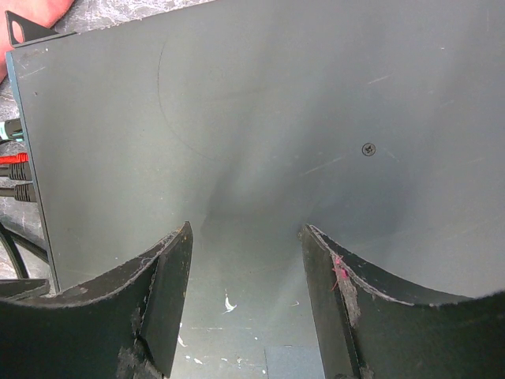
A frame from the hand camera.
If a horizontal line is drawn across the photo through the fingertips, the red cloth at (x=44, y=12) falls above it.
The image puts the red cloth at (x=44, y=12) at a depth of 200 mm.
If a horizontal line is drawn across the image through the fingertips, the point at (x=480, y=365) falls below it.
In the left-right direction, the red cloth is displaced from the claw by 132 mm left.
